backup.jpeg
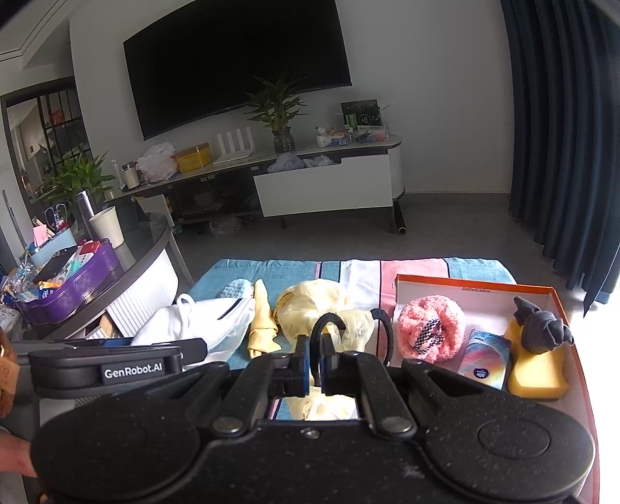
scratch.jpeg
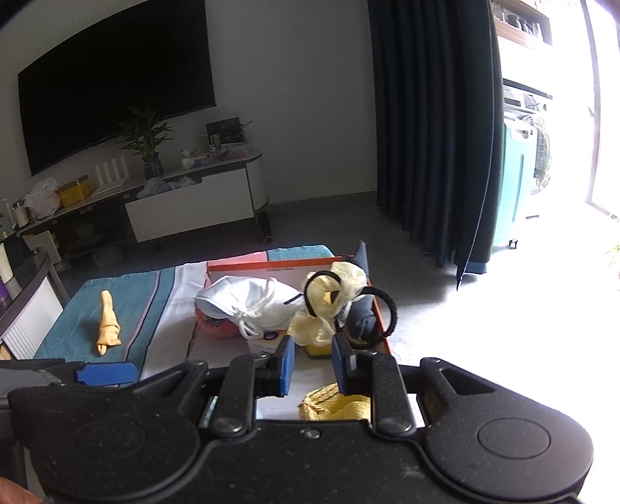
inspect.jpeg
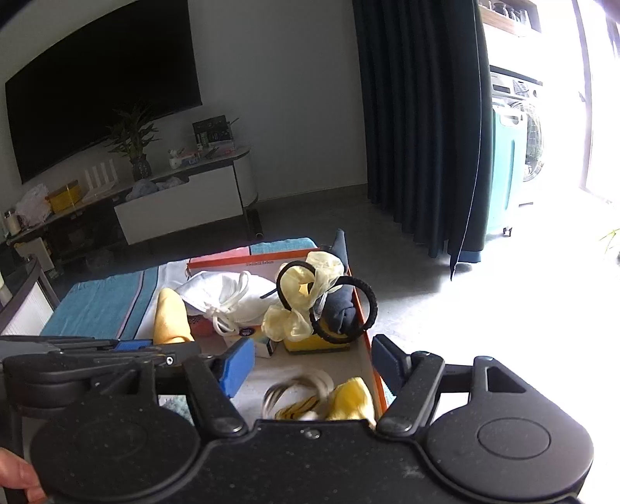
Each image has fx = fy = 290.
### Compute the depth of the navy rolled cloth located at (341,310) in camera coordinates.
approx. 265 mm

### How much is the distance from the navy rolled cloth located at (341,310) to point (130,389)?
approx. 212 mm

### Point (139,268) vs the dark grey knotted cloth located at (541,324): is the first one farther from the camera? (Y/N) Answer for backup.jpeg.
Y

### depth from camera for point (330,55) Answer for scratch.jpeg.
approx. 1254 mm

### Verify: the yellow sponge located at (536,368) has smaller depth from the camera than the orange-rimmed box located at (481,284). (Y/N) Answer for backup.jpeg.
Y

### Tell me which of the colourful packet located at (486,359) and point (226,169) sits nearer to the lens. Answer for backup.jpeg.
the colourful packet located at (486,359)

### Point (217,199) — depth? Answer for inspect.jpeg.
approx. 1182 mm

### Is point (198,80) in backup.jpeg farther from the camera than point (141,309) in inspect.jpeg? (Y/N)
Y

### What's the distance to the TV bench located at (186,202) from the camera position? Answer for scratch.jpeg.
approx. 1162 mm

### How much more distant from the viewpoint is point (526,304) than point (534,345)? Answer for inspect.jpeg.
approx. 137 mm

